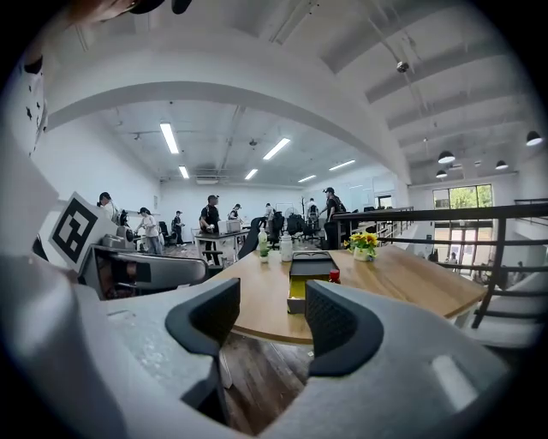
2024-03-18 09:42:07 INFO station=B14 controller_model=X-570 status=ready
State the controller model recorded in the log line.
The controller model is X-570.
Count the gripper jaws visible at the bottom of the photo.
Two
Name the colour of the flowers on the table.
Yellow
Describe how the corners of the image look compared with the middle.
Black and heavily vignetted
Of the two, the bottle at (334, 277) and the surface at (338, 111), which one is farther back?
surface at (338, 111)
